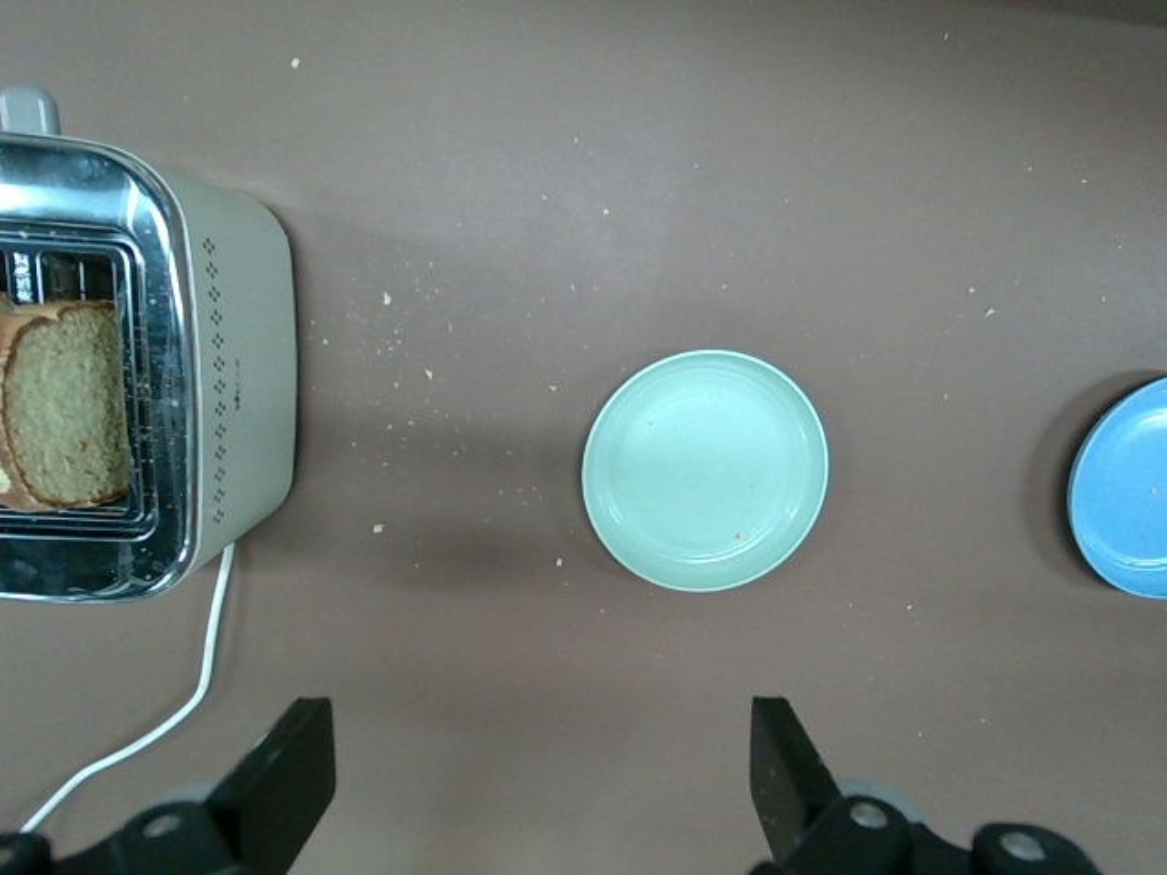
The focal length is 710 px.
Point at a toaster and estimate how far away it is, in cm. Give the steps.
Position in the image: (188, 256)
Edge pixels: (148, 164), (148, 593)
Span in pixels = 593 - 164 = 429 px
Real span: about 23.0 cm
Distance from the camera = focal length * real span / span in pixels = 710 * 23.0 / 429 = 38.1 cm
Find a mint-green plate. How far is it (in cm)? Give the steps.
Position in the image: (706, 447)
Edge pixels: (582, 471), (826, 471)
Span in pixels = 826 - 582 = 244 px
Real span: about 19.8 cm
Distance from the camera = focal length * real span / span in pixels = 710 * 19.8 / 244 = 57.6 cm
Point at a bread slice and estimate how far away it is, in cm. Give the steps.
Position in the image: (62, 387)
Edge pixels: (64, 303), (64, 507)
Span in pixels = 507 - 303 = 204 px
Real span: about 10.4 cm
Distance from the camera = focal length * real span / span in pixels = 710 * 10.4 / 204 = 36.2 cm
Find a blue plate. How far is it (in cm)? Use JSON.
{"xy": [1120, 469], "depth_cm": 59.7}
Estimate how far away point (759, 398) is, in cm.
56.4
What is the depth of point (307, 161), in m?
0.519
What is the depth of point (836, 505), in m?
0.598
